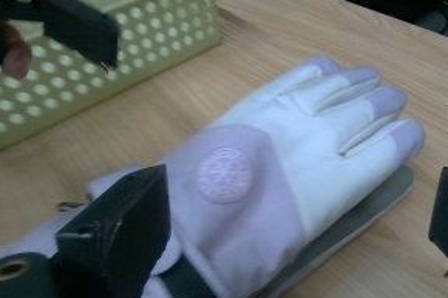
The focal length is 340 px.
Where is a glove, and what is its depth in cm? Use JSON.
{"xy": [292, 158], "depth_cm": 17.7}
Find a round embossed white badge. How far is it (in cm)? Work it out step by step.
Pixel: (224, 179)
Endpoints: (196, 175), (251, 175)
Span in pixels = 251 − 196 = 55 px
True span ≈ 2.7 cm
Distance from the camera = focal length × true span ÷ span in pixels = 340 × 2.7 ÷ 55 = 16.7 cm
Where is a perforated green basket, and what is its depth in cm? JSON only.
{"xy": [164, 13], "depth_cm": 32.6}
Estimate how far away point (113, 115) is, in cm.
32.2
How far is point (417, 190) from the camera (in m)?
0.240
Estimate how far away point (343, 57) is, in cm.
35.9
